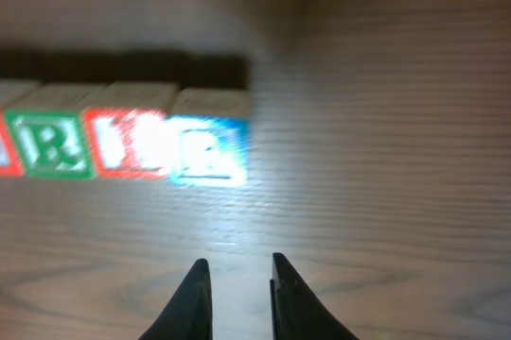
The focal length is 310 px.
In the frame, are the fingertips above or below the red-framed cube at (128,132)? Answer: Below
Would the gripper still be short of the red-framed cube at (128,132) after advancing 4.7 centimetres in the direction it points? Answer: No
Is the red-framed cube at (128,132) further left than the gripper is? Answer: Yes
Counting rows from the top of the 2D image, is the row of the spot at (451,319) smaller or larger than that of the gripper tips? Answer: Larger
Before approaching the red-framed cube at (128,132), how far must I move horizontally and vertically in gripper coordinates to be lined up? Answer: Left 3.8 centimetres / up 3.6 centimetres
